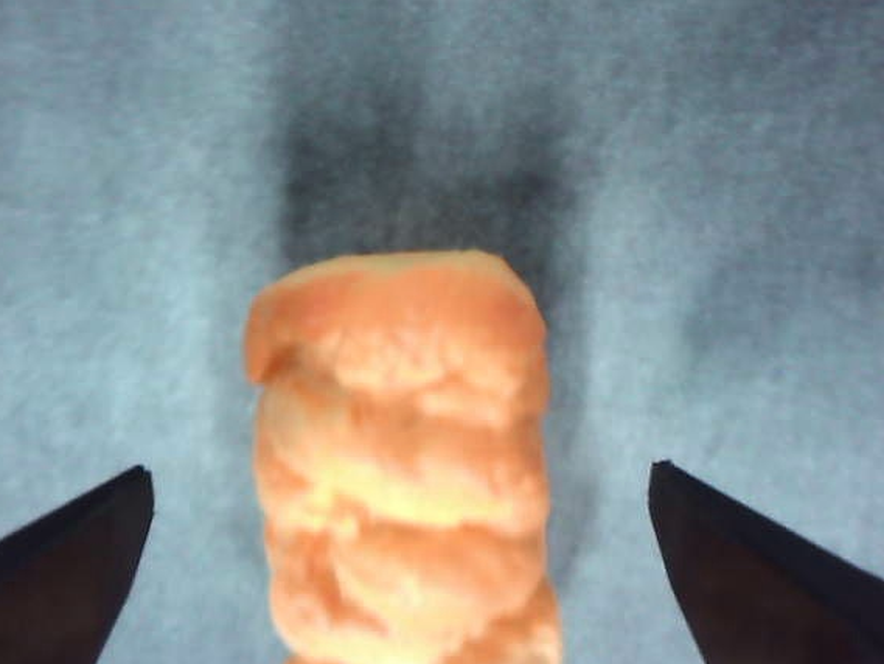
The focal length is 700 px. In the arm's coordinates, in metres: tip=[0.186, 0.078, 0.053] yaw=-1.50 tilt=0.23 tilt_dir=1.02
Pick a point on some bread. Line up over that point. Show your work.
Bread: at (400, 366)
Spot straight below the gripper: (406, 486)
Offset right in the image: about 0.000 m
Offset up in the image: about 0.024 m
Image right, in the arm's axes = (cos(yaw), sin(yaw)) = (cos(-1.50), sin(-1.50)) = (0.071, -0.997)
Image up, in the arm's axes = (-sin(yaw), cos(yaw)) = (0.997, 0.071)
Move = offset right * image right + offset up * image up = 0.000 * (0.071, -0.997) + 0.024 * (0.997, 0.071) = (0.024, 0.002) m
Goal = tip + move = (0.186, 0.078) + (0.024, 0.002) = (0.210, 0.080) m
Distance to move = sqrt(0.024^2 + 0.002^2) = 0.024 m
Already lined up (within 0.02 m)? 0.024 >= 0.02, so no
